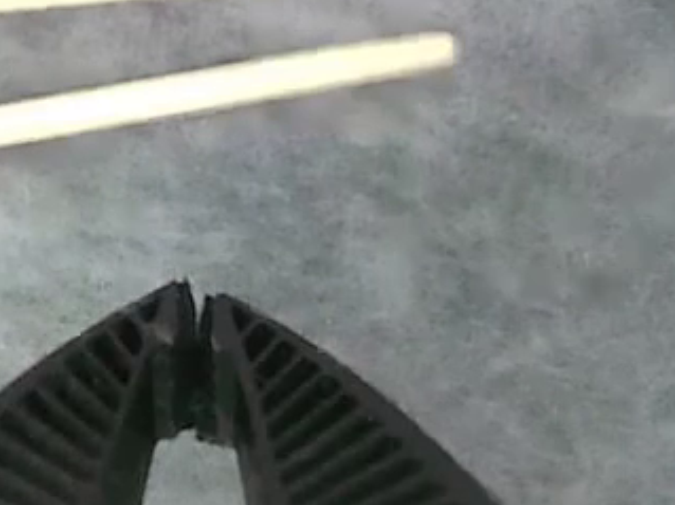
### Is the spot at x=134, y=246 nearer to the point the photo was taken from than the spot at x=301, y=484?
no

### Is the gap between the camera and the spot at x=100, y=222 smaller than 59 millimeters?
no

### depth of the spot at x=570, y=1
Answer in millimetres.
approx. 141 millimeters

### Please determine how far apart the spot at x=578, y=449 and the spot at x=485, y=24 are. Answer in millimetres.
approx. 67 millimeters

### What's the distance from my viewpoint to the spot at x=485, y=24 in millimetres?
approx. 140 millimeters

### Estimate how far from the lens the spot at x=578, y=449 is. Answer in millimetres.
approx. 155 millimeters

